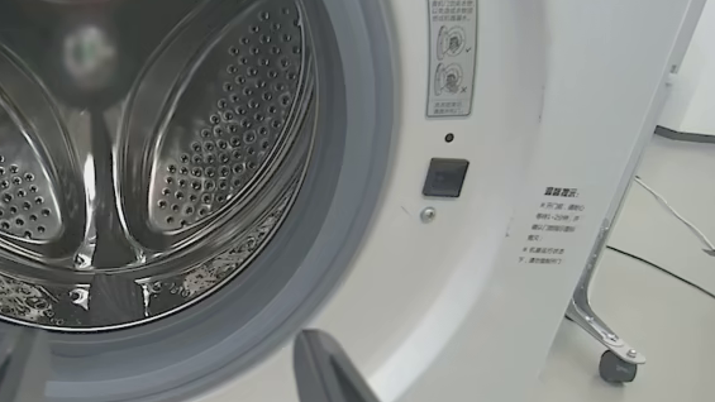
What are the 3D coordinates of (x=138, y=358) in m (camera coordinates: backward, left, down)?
(-0.358, 0.132, 0.097)

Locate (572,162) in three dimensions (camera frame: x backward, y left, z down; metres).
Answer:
(-0.375, -0.110, -0.019)

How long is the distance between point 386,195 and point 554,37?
0.108m

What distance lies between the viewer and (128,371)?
0.357m

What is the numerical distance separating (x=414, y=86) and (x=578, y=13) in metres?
0.080

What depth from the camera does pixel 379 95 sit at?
13.31 inches

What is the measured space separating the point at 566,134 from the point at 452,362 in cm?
14.8

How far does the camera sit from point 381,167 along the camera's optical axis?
354 mm

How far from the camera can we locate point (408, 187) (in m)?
0.366

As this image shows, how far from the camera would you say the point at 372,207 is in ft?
1.185

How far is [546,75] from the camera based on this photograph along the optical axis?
0.347m

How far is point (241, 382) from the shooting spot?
0.385 m

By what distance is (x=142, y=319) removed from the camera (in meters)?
0.356

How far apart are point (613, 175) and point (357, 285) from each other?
0.149 metres

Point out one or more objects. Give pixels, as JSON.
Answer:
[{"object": "steel drum", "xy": [81, 92]}]
